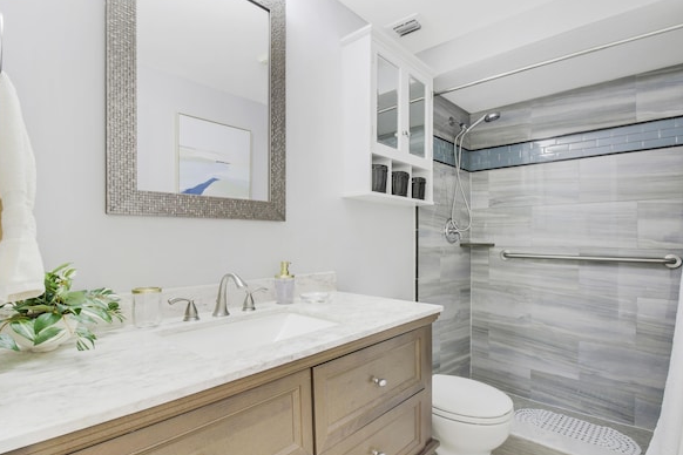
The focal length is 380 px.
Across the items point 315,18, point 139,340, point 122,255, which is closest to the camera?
point 139,340

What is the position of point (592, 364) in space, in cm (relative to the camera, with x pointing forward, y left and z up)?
(240, -163, -89)

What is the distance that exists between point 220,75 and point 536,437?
237 centimetres

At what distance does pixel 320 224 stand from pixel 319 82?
0.64 m

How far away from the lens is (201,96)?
1.30 m

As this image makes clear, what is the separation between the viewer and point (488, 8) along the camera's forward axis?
1927 millimetres

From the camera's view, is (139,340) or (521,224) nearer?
(139,340)

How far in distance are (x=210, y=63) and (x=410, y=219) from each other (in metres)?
1.38

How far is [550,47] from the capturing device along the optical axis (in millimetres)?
1956

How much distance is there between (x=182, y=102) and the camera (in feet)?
4.10

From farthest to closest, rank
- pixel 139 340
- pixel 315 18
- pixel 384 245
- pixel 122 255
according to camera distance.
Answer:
pixel 384 245, pixel 315 18, pixel 122 255, pixel 139 340

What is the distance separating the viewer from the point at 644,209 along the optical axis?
226 cm

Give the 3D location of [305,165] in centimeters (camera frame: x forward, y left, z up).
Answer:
(164, 15, 27)

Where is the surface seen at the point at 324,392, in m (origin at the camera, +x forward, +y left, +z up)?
(0.92, 0.04, -0.41)

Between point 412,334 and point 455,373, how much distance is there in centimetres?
177

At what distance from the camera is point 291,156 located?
1.59 metres

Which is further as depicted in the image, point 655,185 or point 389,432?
point 655,185

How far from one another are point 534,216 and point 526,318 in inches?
29.0

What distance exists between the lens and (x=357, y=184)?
1.74 m

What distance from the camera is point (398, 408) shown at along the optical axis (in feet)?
3.84

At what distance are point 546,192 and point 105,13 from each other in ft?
8.63

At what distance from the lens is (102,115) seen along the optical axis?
1.09 m
